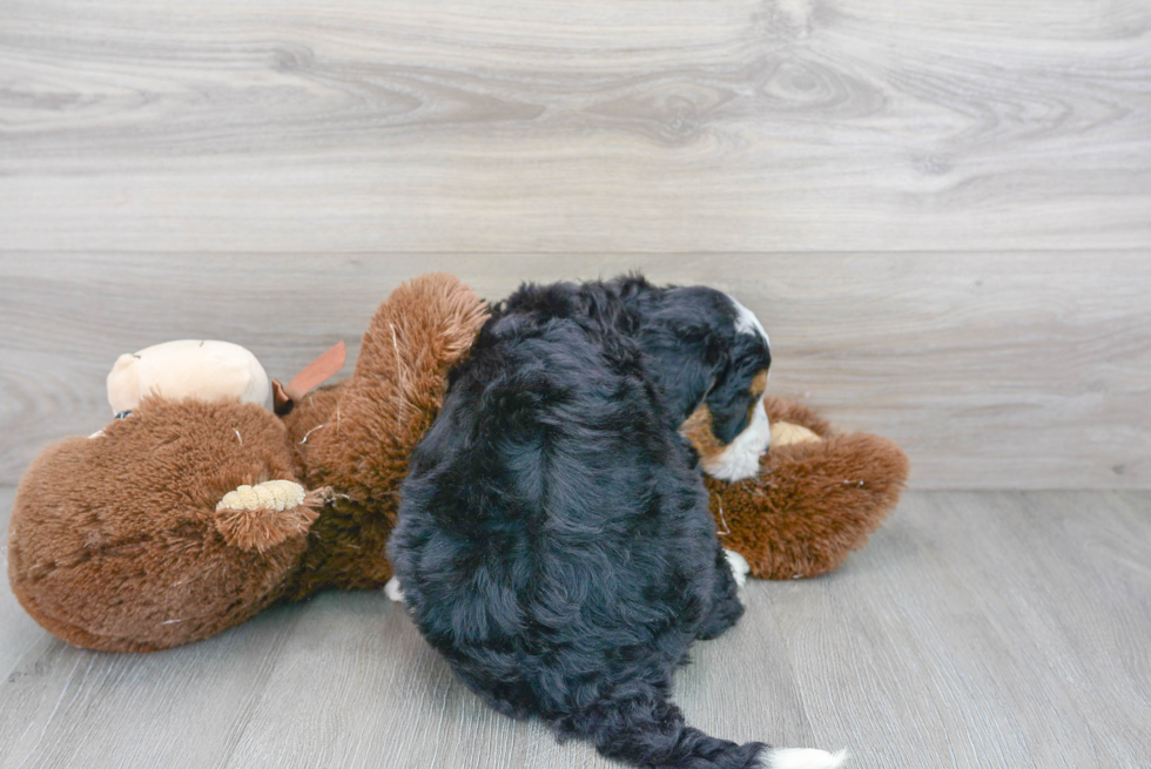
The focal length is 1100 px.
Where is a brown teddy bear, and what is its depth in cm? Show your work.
Location: (332, 485)
Edges: (15, 506), (903, 457)
Span in pixels = sqrt((903 - 15)**2 + (506 - 457)**2) = 889 px
Real span ~ 60.0 cm
Distance = focal length * real span / span in pixels = 1100 * 60.0 / 889 = 74.2 cm
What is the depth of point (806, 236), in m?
0.908
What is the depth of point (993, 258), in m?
0.921
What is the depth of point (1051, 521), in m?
0.938
